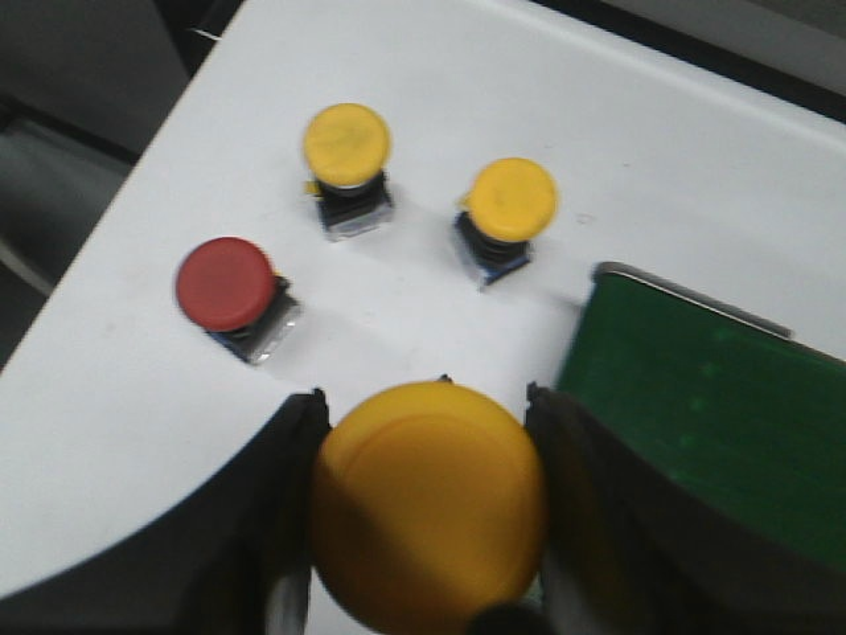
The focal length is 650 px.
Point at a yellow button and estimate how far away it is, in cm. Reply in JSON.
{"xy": [428, 495], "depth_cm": 9.8}
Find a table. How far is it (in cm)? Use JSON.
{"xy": [555, 80], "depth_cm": 39.3}
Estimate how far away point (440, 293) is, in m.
0.343
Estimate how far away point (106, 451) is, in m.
0.304
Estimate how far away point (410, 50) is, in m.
0.392
